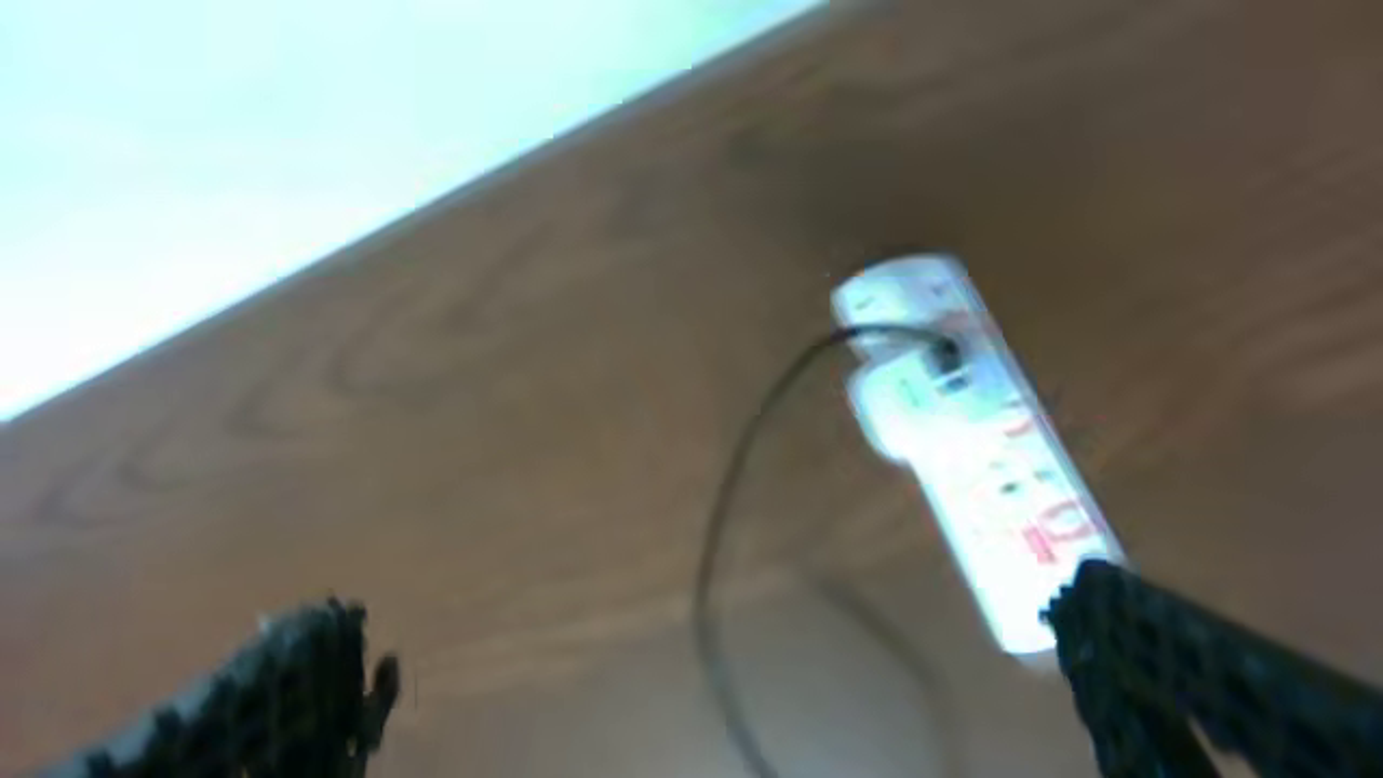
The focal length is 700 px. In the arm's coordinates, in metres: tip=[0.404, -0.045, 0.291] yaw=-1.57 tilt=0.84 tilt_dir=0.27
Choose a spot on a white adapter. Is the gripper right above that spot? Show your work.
White adapter: at (947, 411)
Where the gripper would land: (853, 658)
Gap right in the image ≈ 0.057 m
Gap up in the image ≈ 0.109 m
Image right, in the arm's axes = (cos(yaw), sin(yaw)) = (cos(-1.57), sin(-1.57)) = (0.001, -1.000)
Image up, in the arm's axes = (-sin(yaw), cos(yaw)) = (1.000, 0.001)
Move = gap right × image right + gap up × image up = 0.057 × (0.001, -1.000) + 0.109 × (1.000, 0.001) = (0.109, -0.057) m
Target = tip + move = (0.404, -0.045) + (0.109, -0.057) = (0.513, -0.102) m
Length of the move = √(0.109² + (-0.057)²) = 0.123 m
Lined up (within 0.02 m)? 0.123 ≥ 0.02, so no
